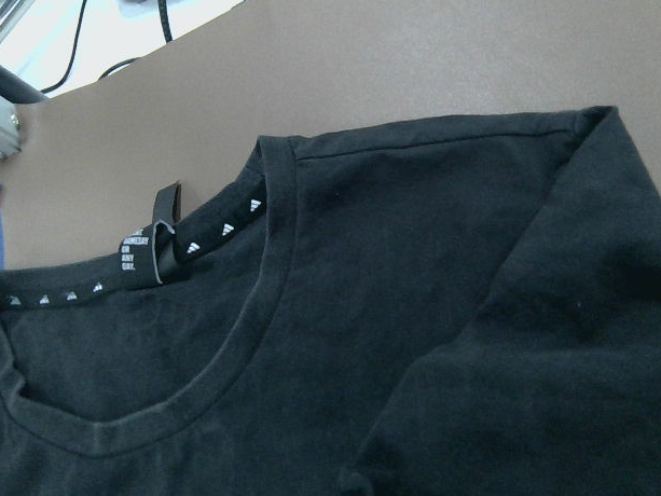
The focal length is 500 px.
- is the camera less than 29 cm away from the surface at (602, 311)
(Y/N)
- Y
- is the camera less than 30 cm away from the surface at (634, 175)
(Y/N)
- Y
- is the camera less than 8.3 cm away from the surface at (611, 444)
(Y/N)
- N
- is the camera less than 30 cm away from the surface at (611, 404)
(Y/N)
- Y
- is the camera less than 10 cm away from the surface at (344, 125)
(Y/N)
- N
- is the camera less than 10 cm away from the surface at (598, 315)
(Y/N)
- N
